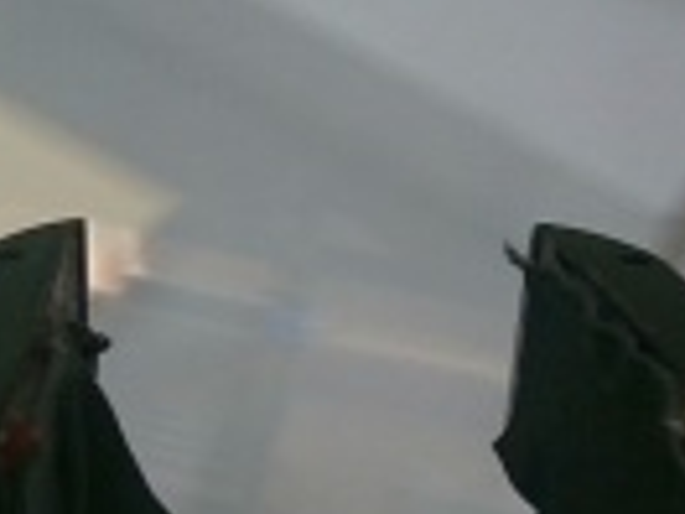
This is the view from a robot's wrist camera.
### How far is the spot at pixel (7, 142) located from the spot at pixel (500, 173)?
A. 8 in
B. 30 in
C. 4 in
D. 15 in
C.

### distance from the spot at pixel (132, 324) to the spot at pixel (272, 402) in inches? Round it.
1 in.

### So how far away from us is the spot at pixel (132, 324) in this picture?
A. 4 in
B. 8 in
B.

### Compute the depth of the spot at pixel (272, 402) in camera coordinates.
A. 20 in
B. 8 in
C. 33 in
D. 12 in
B.

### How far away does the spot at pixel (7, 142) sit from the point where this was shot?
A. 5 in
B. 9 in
B.

